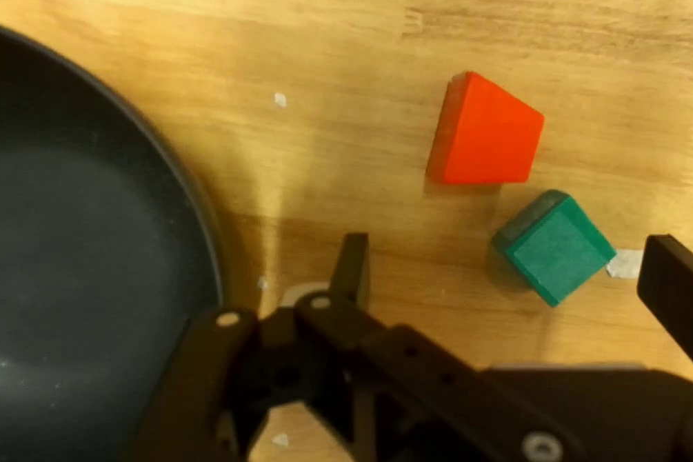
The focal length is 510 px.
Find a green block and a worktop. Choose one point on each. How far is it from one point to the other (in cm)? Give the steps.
Green block: at (557, 249), depth ≈ 19.8 cm
Worktop: at (338, 103), depth ≈ 20.8 cm
Difference in the image plane ≈ 10.5 cm
Depth difference = 20.8 − 19.8 = 1.0 cm
Straight-line distance = √(difference in the image plane² + depth difference²) = √(10.5² + 1.0²) = 10.5 cm
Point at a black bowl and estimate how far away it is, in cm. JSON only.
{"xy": [76, 242], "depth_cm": 20.9}
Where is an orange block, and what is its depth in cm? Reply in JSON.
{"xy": [495, 137], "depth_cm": 17.5}
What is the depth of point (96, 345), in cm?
21.3
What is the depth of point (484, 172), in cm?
17.7
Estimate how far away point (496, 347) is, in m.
0.230
